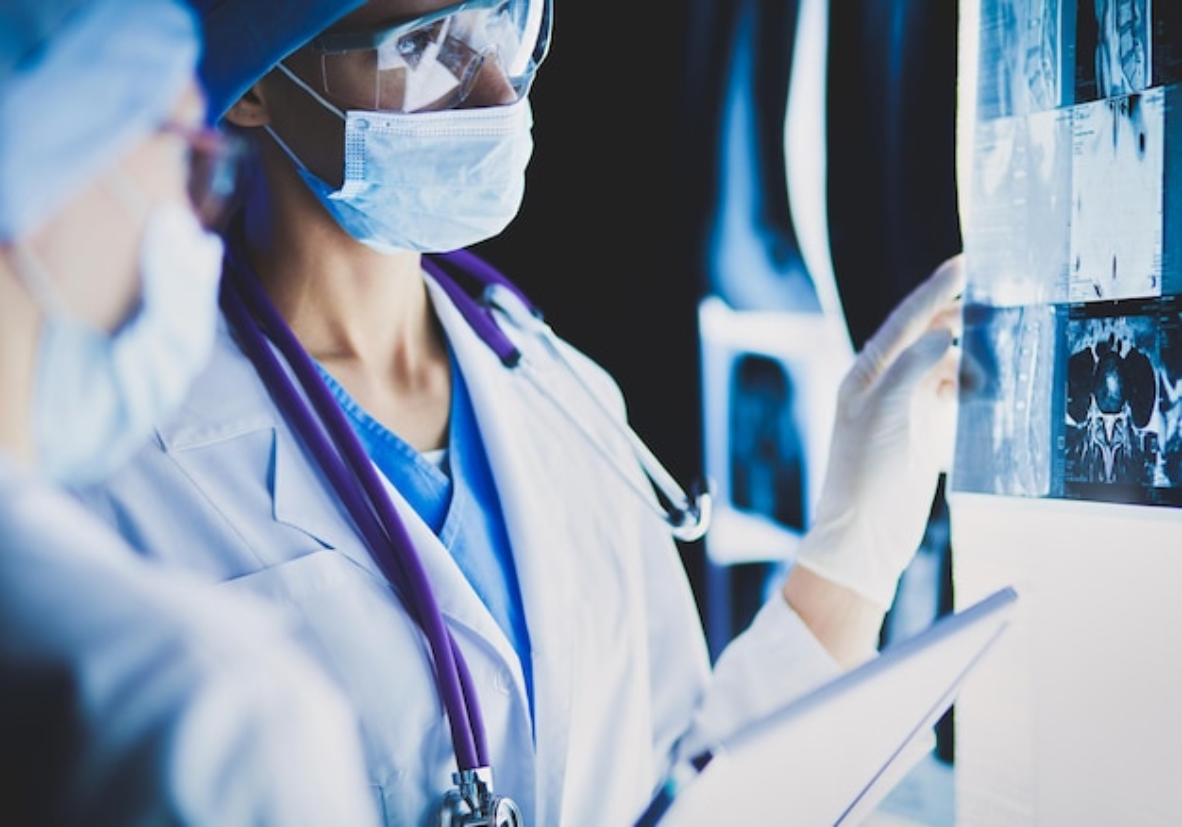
Tell me the distance from the viewpoint to the stethoscope tubing at pixel (357, 495). (Unit: cm)
Answer:
103.5
If I drew a straight line from the stethoscope tubing at pixel (357, 495) to the blue scrub top at pixel (454, 505), how long would it be (cm)?
Answer:
9.8
What depth does the camera see the surface at (875, 550) at (cm)?
Answer:
117.5
